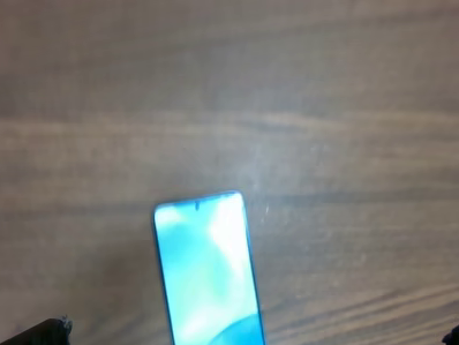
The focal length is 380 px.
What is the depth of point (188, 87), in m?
0.316
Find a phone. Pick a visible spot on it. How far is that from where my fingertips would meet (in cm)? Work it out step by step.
Where the fingertips would meet: pixel (247, 341), depth ≈ 9.5 cm
Phone: pixel (202, 238), depth ≈ 30.7 cm
Forward = object depth - fingertip depth = 30.7 - 9.5 = 21.2 cm
Right of the fingertips ≈ -3.9 cm
Down from the fingertips ≈ -1.0 cm
Distance = √(forward² + right² + down²) = √(21.2² + (-3.9)² + (-1.0)²) = 21.6 cm
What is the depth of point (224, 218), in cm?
31.0
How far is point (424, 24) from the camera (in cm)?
34.7
